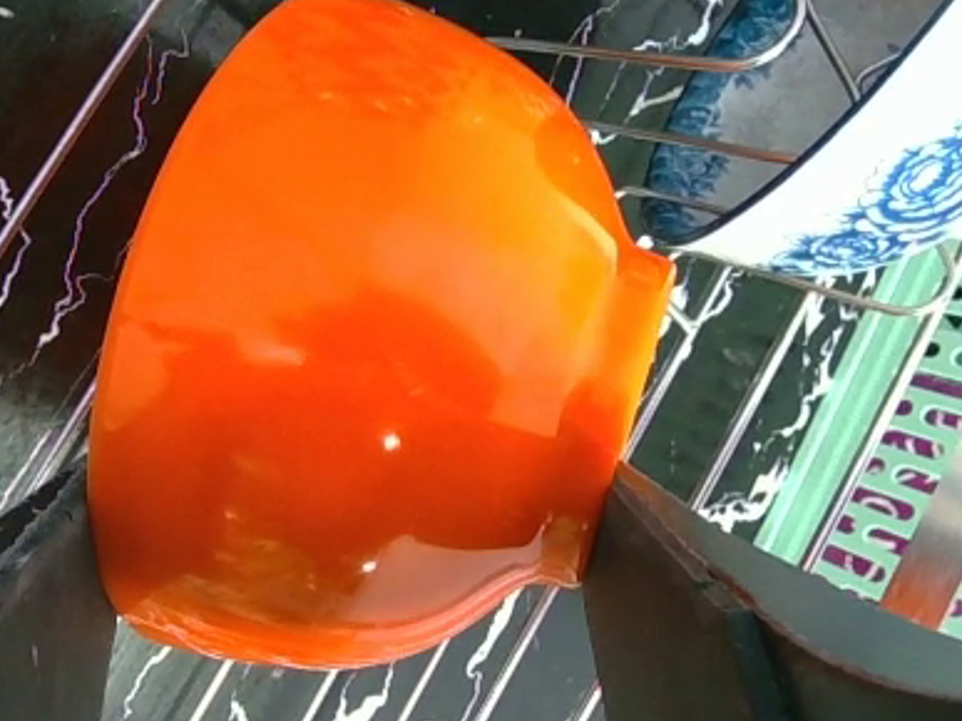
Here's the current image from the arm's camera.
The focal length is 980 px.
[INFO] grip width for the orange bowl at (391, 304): 7cm
